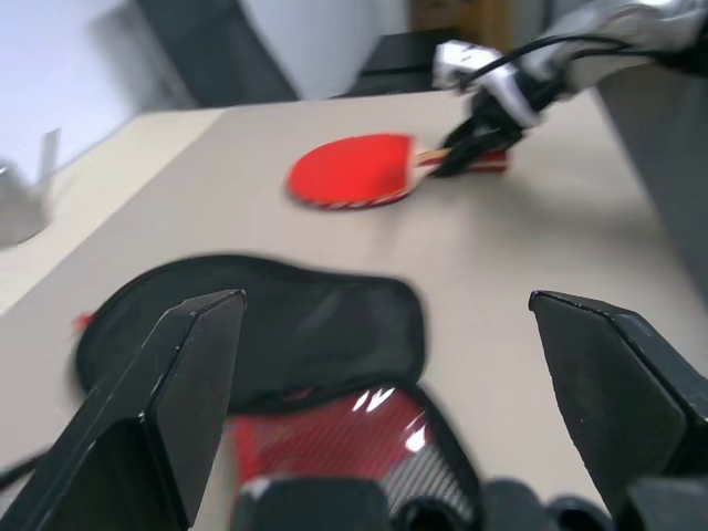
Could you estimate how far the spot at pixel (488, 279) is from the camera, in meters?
It's roughly 0.357 m from the lens.
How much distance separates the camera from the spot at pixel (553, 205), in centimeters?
41.5 cm or so.
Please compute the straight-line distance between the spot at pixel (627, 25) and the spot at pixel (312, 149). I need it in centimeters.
Around 39.5 cm, point to point.
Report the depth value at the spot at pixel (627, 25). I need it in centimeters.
Looks like 31.7 cm.
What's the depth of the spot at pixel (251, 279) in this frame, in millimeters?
About 387 mm from the camera.
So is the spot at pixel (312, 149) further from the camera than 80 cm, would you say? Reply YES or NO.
NO
